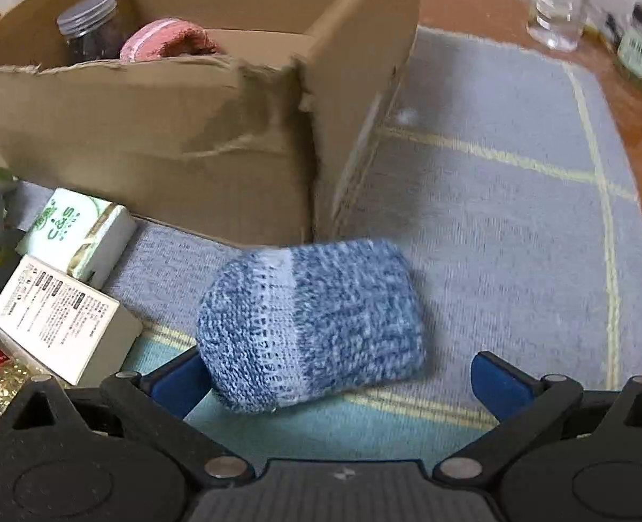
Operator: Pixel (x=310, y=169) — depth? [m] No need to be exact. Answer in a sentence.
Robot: Relative to the camera, pixel (x=310, y=169) sits at a depth of 0.12 meters.
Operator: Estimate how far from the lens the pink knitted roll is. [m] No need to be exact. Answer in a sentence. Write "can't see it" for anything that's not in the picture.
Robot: The distance from the camera to the pink knitted roll is 0.23 meters.
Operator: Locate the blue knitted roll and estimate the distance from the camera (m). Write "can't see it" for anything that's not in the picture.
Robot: (x=310, y=321), 0.12 meters
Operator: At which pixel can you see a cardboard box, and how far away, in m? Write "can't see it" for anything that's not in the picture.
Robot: (x=230, y=107), 0.10 meters
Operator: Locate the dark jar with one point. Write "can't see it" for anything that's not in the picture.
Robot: (x=91, y=27)
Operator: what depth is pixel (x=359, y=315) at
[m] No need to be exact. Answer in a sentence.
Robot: Pixel (x=359, y=315) is at a depth of 0.13 meters.
